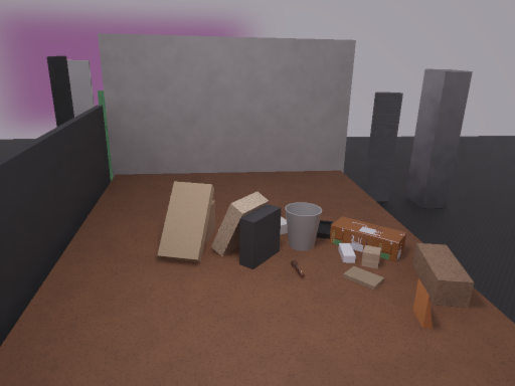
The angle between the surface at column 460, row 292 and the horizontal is 90°.
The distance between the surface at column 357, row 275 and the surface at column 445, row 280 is 168 mm.
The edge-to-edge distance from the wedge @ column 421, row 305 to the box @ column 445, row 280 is 31 mm.
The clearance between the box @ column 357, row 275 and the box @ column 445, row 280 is 78 mm.
